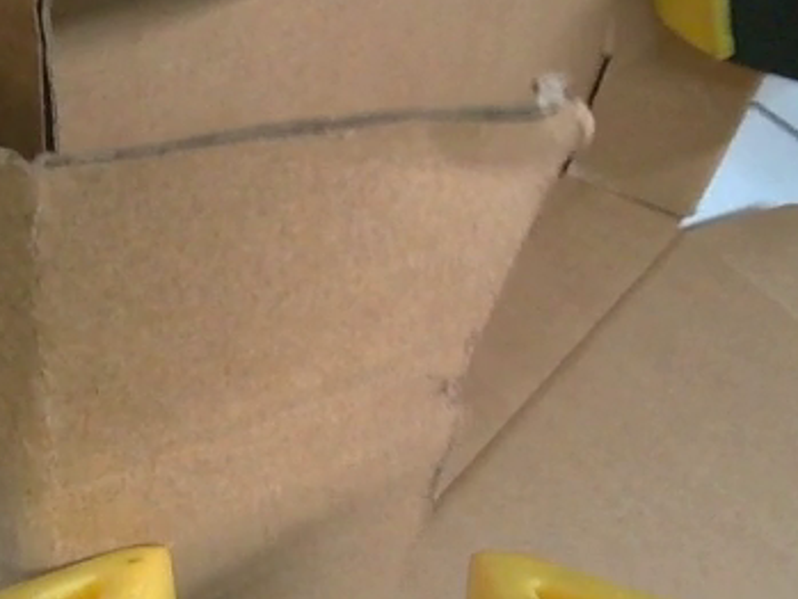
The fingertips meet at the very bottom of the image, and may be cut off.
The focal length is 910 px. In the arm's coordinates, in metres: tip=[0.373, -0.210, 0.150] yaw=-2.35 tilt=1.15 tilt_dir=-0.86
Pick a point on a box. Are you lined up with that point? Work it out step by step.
Box: pixel (268, 330)
Spot straight below the gripper: below the picture
Offset right in the picture ≈ -0.008 m
Offset up in the picture ≈ 0.017 m
Picture right, in the arm's axes = (cos(yaw), sin(yaw)) = (cos(-2.35), sin(-2.35)) = (-0.703, -0.711)
Picture up, in the arm's axes = (-sin(yaw), cos(yaw)) = (0.711, -0.703)
Move = offset right × picture right + offset up × picture up = -0.008 × (-0.703, -0.711) + 0.017 × (0.711, -0.703) = (0.018, -0.006) m
New position = tip + move = (0.373, -0.210) + (0.018, -0.006) = (0.391, -0.216) m
Length of the move = √(0.018² + (-0.006)²) = 0.019 m
Lined up (within 0.02 m)? 0.019 < 0.02, so yes
